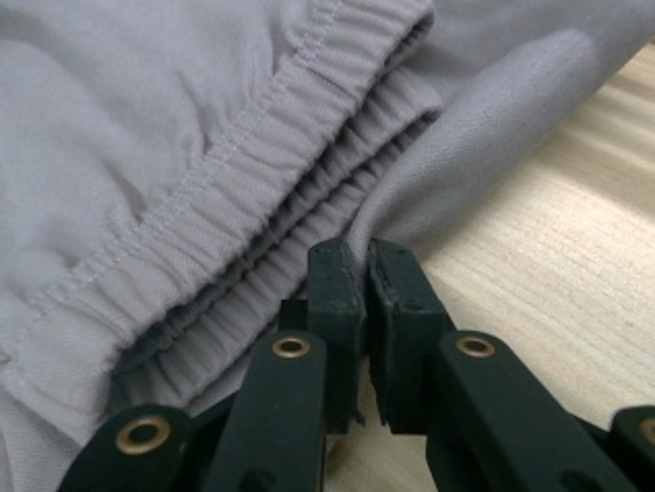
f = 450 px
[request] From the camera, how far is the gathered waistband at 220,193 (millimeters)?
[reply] The distance between the lens and the gathered waistband at 220,193 is 106 mm.
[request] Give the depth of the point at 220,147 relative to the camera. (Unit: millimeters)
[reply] The z-distance from the camera to the point at 220,147 is 113 mm.
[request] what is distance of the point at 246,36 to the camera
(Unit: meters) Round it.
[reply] The depth of the point at 246,36 is 0.13 m.
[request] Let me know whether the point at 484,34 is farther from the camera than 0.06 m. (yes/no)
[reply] yes
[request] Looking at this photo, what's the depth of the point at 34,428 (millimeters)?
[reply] In this image, the depth of the point at 34,428 is roughly 89 mm.
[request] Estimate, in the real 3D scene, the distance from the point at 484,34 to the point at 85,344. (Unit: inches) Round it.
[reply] In the real scene, the point at 484,34 and the point at 85,344 are separated by 4 in, point to point.
